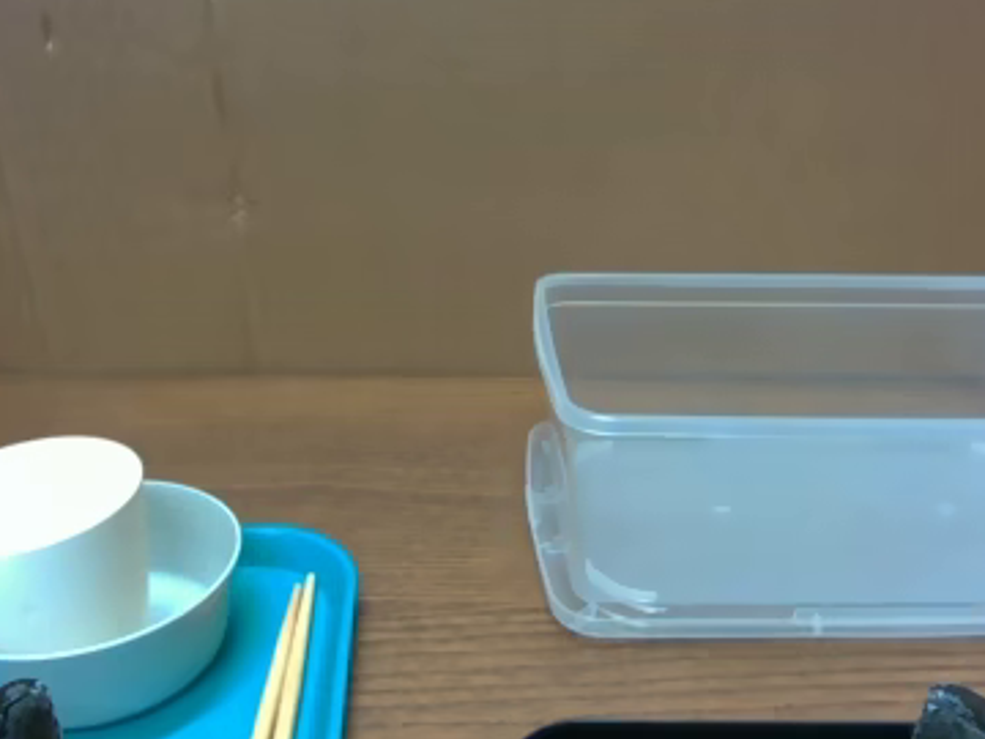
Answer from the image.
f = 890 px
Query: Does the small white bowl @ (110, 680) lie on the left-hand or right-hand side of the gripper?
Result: left
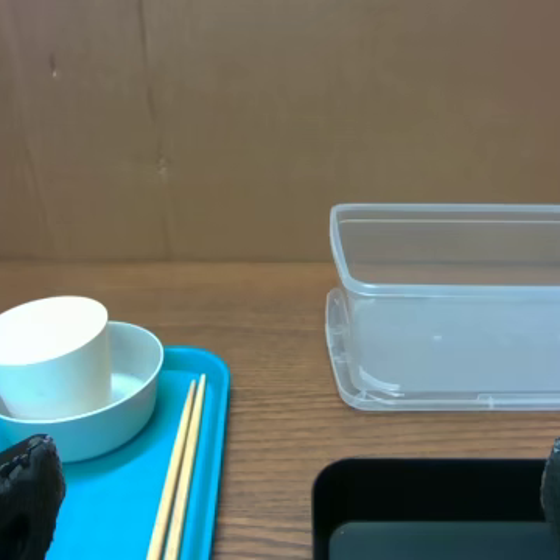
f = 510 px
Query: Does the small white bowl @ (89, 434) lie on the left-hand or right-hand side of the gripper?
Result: left
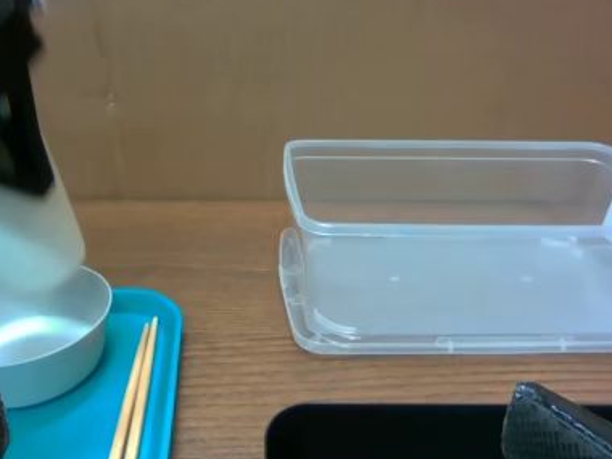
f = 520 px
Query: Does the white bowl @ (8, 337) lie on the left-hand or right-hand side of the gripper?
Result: left
